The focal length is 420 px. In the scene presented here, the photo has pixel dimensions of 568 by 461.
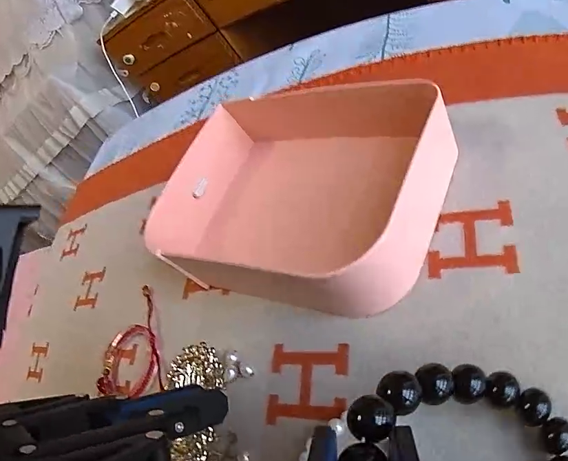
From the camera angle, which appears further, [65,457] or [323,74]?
[323,74]

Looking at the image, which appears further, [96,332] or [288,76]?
[288,76]

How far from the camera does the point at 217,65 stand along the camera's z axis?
1.098m

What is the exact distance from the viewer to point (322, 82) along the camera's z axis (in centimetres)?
35.5

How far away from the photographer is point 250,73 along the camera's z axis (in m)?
0.449

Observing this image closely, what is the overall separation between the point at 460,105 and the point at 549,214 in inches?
4.17

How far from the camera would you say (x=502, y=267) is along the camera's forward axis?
181mm

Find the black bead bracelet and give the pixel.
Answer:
(498,399)

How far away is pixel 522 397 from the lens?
13.5 centimetres

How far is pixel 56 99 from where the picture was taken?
3.785ft

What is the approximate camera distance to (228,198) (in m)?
0.323

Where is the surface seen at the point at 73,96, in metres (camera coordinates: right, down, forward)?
(-0.654, -0.441, 1.146)

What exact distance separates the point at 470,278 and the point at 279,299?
10.6cm

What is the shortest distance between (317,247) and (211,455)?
135 millimetres

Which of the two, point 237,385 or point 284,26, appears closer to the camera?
point 237,385

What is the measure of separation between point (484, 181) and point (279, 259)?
129mm

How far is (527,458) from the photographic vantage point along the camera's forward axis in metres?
0.128

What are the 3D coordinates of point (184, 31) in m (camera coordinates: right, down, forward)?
(-0.275, -0.532, 1.008)
